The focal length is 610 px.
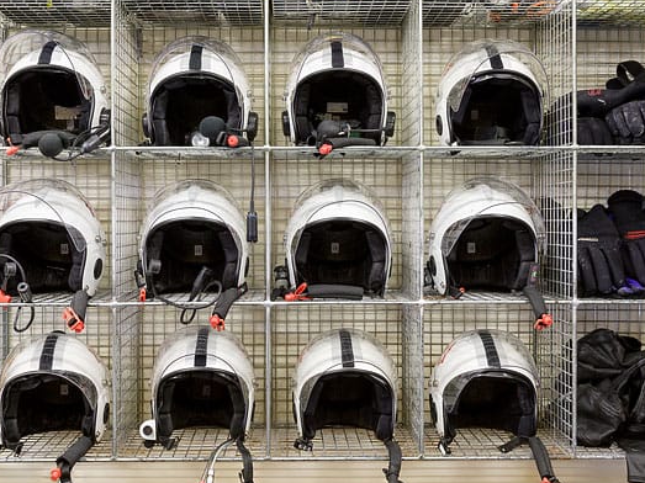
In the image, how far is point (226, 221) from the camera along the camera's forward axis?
2.42 meters

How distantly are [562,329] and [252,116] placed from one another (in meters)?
1.62

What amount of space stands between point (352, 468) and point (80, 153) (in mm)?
1836

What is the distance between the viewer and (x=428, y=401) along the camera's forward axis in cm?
289

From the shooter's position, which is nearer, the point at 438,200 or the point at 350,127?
the point at 350,127

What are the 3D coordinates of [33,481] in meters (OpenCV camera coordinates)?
(-1.36, 1.13, 2.90)

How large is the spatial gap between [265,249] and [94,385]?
34.5 inches

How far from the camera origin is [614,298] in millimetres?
2428

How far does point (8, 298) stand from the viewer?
2374mm

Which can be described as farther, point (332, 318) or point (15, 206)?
point (332, 318)

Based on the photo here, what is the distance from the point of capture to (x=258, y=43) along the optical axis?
115 inches

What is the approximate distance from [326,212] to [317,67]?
587mm

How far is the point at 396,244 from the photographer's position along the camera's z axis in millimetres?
2908

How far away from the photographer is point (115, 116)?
2.47 metres

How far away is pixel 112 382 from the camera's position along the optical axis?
2442 mm

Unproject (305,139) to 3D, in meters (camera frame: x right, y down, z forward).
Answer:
(-0.07, -0.42, 2.49)

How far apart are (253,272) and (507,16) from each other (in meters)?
1.68

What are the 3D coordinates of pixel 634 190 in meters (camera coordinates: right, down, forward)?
(1.48, -0.24, 2.83)

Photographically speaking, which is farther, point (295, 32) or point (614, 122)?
point (295, 32)

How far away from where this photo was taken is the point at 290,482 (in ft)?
9.45

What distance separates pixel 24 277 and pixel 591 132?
2.35 m
